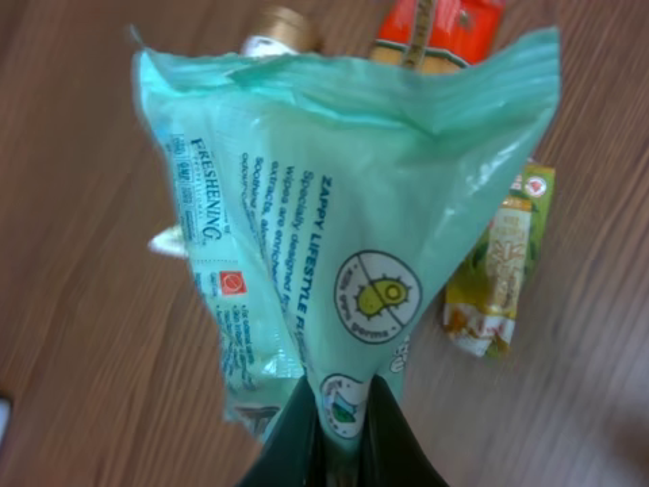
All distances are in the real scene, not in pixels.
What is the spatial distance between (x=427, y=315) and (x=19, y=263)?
1.222 feet

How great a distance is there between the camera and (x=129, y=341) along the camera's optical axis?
0.395m

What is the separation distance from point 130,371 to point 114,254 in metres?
0.104

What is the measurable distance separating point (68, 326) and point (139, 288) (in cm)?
7.9

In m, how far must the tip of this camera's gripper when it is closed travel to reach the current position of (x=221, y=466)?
0.339

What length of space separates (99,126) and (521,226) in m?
0.365

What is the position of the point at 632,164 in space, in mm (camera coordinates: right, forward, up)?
(236, 323, 61)

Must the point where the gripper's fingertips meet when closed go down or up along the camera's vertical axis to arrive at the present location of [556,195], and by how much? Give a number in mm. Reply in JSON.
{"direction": "up", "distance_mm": 72}

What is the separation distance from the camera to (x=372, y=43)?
1.172ft

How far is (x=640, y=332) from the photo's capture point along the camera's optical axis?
1.059ft

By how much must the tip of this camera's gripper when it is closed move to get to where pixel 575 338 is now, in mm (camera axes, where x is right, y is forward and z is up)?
(191, 236, -40)

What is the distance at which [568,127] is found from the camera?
1.087 feet

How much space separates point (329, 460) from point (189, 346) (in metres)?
0.332

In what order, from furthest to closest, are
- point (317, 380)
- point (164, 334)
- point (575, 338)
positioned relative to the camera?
point (164, 334)
point (575, 338)
point (317, 380)

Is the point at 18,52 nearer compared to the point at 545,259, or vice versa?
the point at 545,259

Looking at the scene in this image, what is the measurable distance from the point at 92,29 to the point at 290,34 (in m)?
0.194

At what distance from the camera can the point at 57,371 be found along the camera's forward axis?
40.7cm

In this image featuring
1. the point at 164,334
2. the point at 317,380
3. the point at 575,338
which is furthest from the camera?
the point at 164,334

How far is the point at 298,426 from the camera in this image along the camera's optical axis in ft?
0.232

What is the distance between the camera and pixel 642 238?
322 millimetres

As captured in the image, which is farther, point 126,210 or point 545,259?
point 126,210

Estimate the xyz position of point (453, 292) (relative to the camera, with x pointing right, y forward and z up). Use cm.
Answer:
(9.8, 32.7, -3.7)

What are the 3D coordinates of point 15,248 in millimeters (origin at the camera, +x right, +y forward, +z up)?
(-286, 414, -4)

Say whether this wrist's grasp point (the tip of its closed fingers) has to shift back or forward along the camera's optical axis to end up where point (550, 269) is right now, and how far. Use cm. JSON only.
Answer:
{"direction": "forward", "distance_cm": 23.9}

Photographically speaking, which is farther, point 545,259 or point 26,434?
point 26,434

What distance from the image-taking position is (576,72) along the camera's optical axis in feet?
1.085

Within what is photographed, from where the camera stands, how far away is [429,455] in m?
0.351
